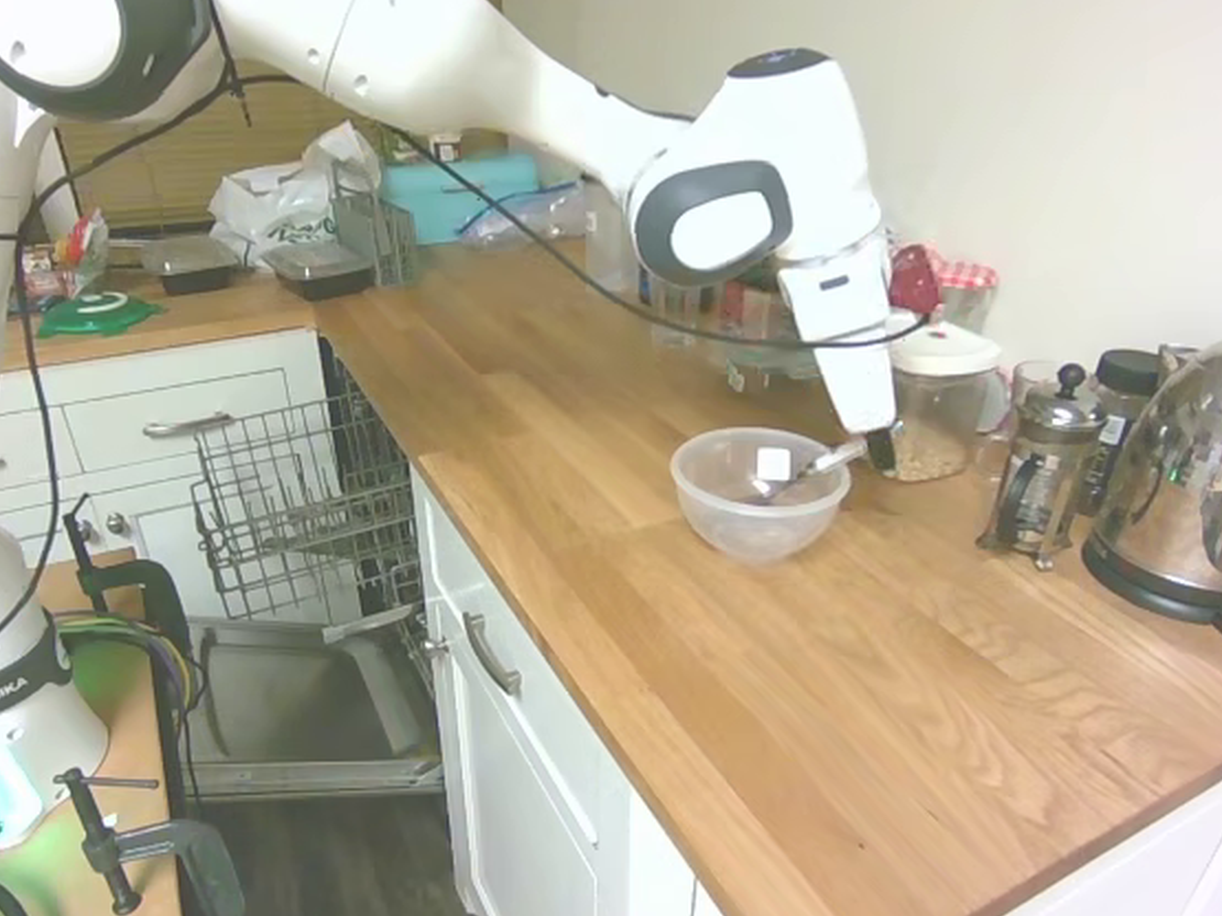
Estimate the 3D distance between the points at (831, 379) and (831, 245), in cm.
9.5
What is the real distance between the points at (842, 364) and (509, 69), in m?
0.309
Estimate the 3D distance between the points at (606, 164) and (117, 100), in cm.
34.7
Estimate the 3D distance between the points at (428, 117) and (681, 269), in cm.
19.6
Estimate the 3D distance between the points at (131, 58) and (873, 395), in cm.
50.2
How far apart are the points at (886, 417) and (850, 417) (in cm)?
2.5
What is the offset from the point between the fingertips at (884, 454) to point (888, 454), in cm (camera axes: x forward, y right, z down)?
-1.2, 0.0, 0.0
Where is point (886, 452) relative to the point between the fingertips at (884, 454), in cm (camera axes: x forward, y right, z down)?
-1.4, -0.3, -0.2
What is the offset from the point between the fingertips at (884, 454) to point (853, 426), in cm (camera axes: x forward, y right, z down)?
-12.9, -6.7, -1.7
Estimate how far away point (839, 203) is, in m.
0.595
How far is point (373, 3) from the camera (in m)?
0.495
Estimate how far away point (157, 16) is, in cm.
45.5
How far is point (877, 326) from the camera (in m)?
0.601
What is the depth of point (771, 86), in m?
0.555
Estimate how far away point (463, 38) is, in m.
0.522
